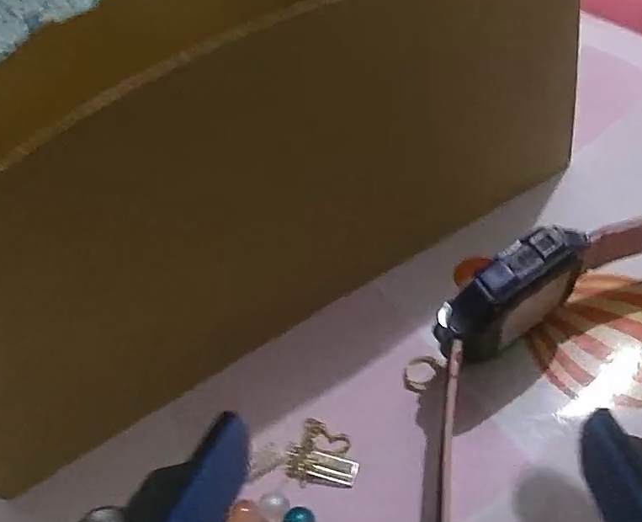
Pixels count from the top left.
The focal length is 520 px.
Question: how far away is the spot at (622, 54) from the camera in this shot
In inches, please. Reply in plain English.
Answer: The estimated depth of the spot at (622, 54) from the camera is 9.9 inches.

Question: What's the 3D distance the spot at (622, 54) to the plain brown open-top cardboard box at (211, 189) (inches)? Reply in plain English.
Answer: The segment joining the spot at (622, 54) and the plain brown open-top cardboard box at (211, 189) has a length of 10.0 inches.

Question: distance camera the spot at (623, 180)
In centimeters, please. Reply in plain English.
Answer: In camera coordinates, the spot at (623, 180) has a depth of 20.1 centimeters.

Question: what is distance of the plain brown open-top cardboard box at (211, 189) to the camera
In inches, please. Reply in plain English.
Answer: Seen from the camera, the plain brown open-top cardboard box at (211, 189) lies at a depth of 5.6 inches.

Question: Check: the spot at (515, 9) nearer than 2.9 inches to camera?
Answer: Nope

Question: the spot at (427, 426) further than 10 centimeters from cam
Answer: Yep

